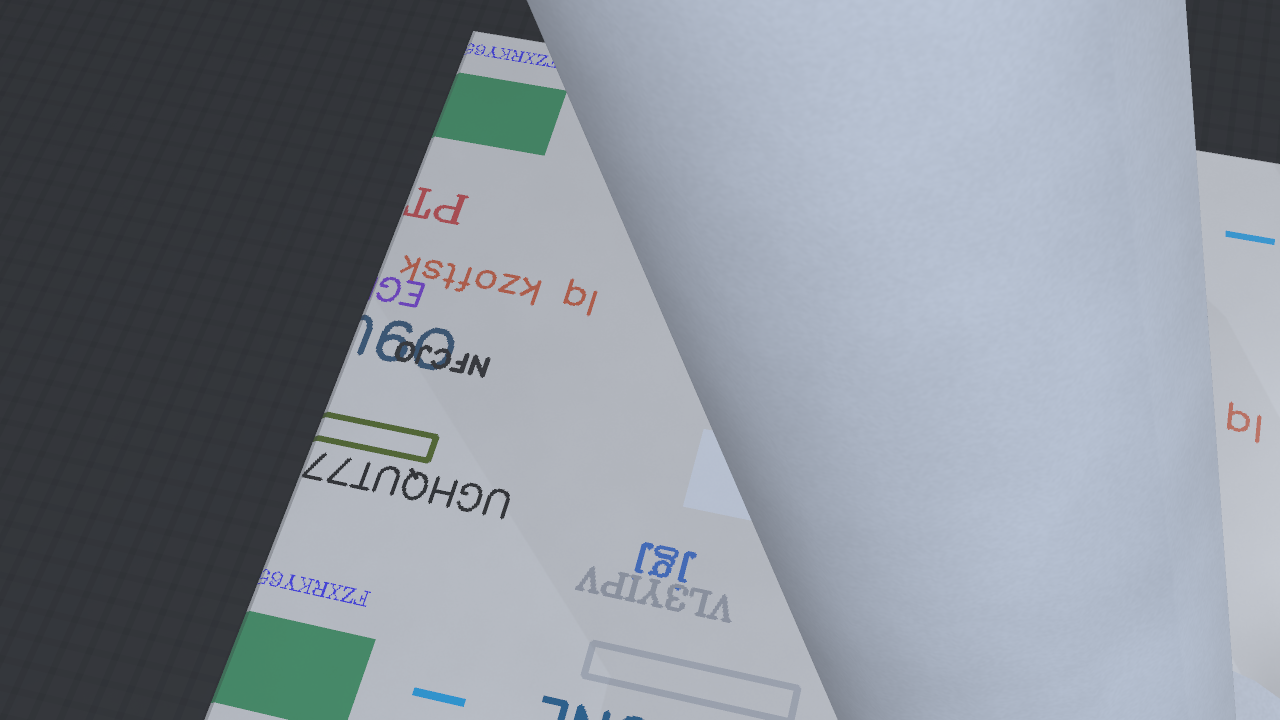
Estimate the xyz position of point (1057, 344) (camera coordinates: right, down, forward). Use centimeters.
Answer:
(4.7, -0.2, 20.7)

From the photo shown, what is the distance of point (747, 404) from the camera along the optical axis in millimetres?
225

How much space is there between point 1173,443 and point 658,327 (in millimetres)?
512

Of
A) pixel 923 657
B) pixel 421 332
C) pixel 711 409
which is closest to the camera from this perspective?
pixel 711 409

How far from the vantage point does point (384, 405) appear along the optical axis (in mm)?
732

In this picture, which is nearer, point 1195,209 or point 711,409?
point 1195,209

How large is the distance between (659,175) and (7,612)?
155.8 centimetres

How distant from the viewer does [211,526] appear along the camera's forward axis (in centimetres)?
165.9

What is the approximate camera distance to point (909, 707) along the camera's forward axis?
0.905 ft

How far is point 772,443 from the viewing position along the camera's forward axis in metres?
0.23

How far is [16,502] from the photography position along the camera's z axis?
168.1 centimetres

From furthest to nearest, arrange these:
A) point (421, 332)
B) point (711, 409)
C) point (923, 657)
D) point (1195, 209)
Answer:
point (421, 332), point (923, 657), point (711, 409), point (1195, 209)

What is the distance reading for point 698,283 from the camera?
0.21 m

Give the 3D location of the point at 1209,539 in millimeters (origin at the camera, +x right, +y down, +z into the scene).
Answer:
(84, 26, 267)

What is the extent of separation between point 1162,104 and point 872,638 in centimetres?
9.6

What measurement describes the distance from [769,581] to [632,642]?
0.06 metres

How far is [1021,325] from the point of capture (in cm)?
20.1

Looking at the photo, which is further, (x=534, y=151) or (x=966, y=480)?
(x=534, y=151)

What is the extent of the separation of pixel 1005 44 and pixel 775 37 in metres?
0.02

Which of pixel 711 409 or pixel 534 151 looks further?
pixel 534 151

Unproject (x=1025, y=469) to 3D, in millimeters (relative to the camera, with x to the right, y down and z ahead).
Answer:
(47, 13, 222)

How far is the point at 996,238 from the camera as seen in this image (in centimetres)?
19.0

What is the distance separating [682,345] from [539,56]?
613 millimetres
